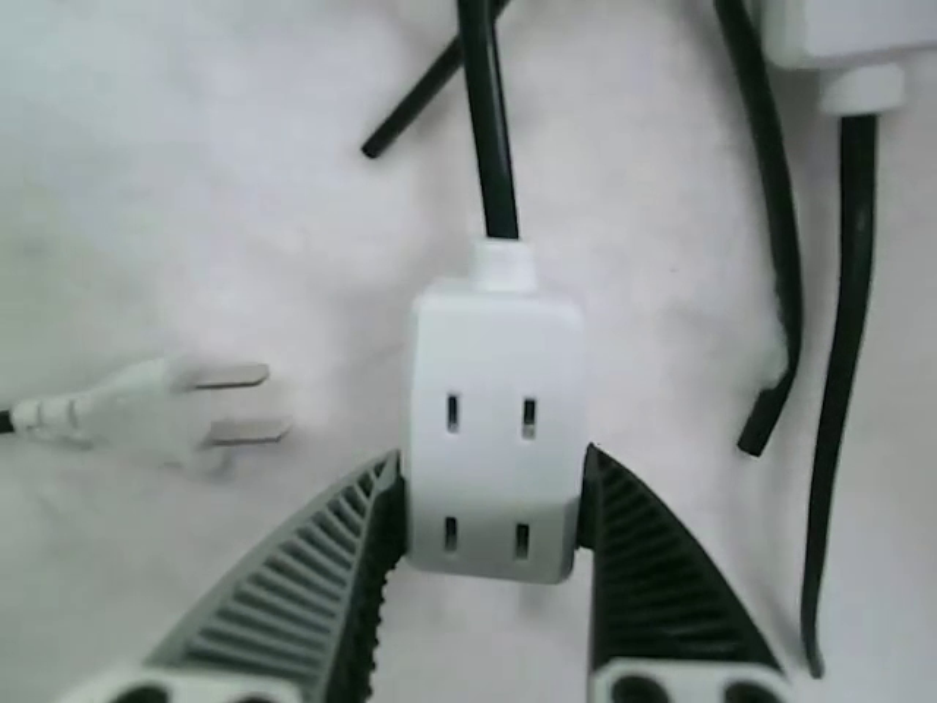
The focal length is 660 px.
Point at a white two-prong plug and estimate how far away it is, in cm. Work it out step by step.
Pixel: (148, 410)
Opposite edges: (17, 404), (287, 420)
Size in the image = √((287 − 17)² + (420 − 404)²) = 270 px
Actual size ≈ 5.3 cm
Depth = focal length × actual size ÷ size in the image = 660 × 5.3 ÷ 270 = 13.0 cm
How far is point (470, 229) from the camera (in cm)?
12.1
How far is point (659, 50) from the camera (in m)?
0.109
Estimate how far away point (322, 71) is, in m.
0.111
